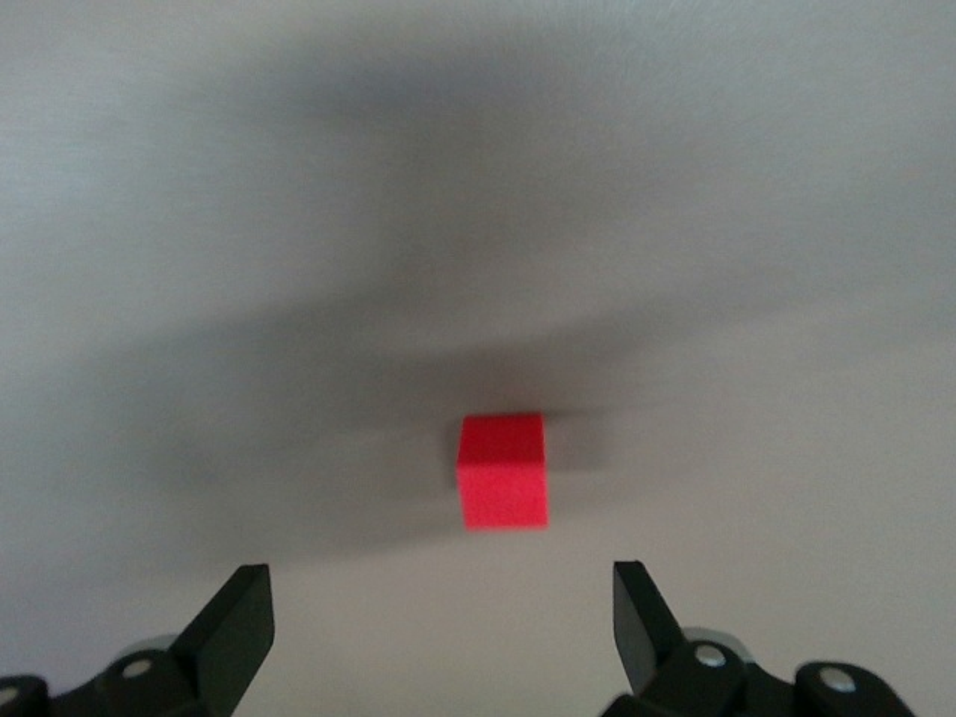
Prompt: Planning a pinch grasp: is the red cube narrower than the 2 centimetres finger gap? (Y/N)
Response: N.

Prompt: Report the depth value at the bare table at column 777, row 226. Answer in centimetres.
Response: Around 21.3 centimetres.

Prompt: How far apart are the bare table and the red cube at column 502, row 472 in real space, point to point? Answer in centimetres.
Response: Around 14.1 centimetres.

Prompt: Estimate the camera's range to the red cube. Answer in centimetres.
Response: Around 23.4 centimetres.

